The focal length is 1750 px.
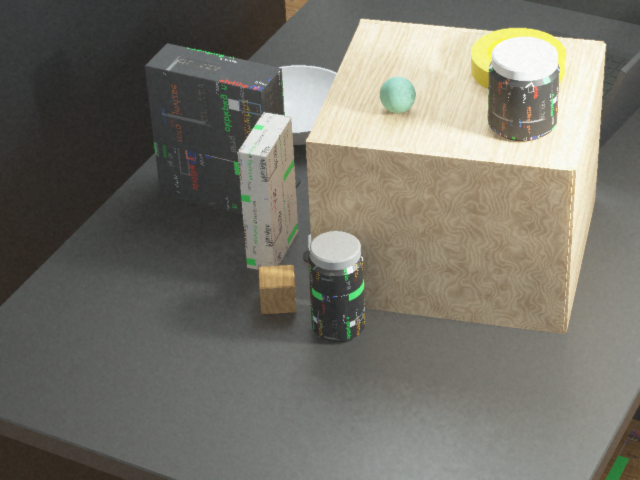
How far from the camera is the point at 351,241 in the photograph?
6.778 ft

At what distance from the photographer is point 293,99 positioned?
2524 mm

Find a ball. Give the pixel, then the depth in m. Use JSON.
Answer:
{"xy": [397, 94], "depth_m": 2.043}

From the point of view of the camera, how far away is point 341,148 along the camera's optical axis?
79.74 inches

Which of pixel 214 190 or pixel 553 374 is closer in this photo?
pixel 553 374

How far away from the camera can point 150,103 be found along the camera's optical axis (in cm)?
228.2

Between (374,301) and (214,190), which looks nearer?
(374,301)

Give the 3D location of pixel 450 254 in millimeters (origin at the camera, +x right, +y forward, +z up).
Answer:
(155, 2080, -17)

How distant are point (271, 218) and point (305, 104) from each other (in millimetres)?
383

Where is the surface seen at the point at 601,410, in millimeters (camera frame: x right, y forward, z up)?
(322, 2004, -195)

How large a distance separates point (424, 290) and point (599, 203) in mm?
329

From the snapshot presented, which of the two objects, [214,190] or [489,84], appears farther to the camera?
[214,190]

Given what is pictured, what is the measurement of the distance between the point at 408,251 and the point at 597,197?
35.9 centimetres

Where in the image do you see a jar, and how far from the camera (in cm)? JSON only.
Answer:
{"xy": [523, 89], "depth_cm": 196.5}

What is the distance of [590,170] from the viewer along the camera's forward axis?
2.18 m

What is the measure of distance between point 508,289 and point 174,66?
20.49 inches

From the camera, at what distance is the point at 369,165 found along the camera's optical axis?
203.0 cm

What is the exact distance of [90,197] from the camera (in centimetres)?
258.4

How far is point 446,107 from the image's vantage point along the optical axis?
2.08 m
